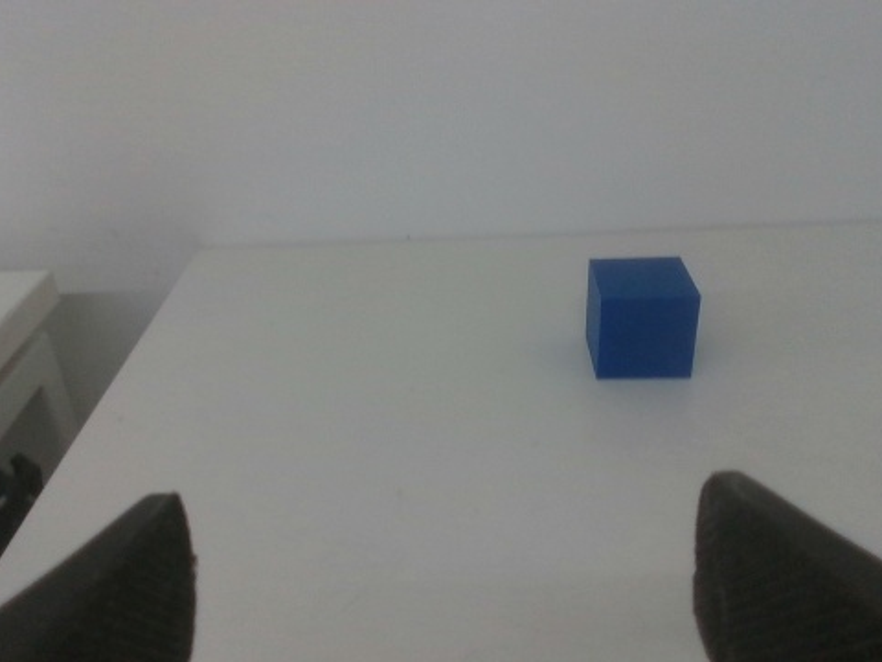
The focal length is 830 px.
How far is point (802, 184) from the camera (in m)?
0.62
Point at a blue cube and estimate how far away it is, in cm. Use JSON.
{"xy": [642, 293], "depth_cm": 44.1}
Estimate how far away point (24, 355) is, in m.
0.60
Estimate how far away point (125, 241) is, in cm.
65.9
